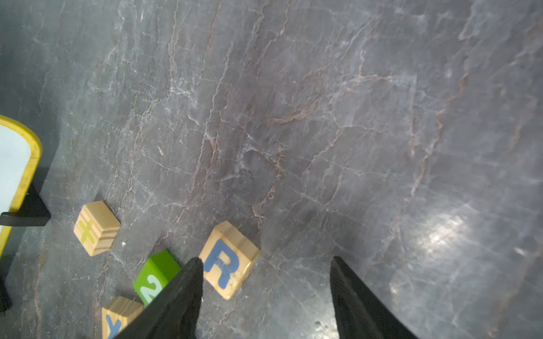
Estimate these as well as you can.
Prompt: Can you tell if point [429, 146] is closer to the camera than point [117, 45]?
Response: Yep.

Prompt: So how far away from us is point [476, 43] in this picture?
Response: 82mm.

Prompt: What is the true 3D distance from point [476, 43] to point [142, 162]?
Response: 209mm.

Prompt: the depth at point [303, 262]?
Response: 110mm.

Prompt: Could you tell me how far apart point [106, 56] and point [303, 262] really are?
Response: 220mm.

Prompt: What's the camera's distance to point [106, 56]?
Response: 164mm.

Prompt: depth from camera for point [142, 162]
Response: 153mm.

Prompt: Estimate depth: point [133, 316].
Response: 149mm.

